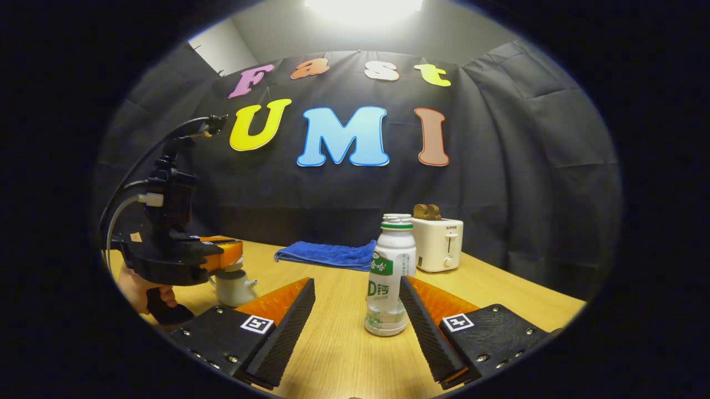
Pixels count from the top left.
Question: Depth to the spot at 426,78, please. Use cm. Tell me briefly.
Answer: 65.3 cm from the camera.

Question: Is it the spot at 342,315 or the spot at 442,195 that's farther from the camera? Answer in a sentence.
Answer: It would be the spot at 442,195.

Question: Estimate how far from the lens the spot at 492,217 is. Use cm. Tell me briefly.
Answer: 56.1 cm or so.

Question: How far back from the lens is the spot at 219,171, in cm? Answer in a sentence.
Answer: The camera is 70.5 cm from the spot at 219,171.

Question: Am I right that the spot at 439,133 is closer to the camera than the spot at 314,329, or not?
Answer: No

